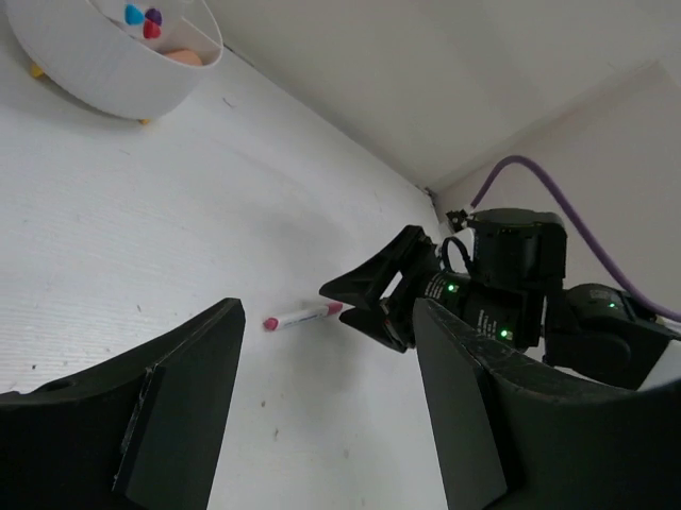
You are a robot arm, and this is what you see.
How far must you still advance to be level with the marker @ (278, 323) (cm)?
Answer: 12.8
How far do I shift left or right to line up with the marker @ (278, 323) (cm)?
Answer: left: 5.8
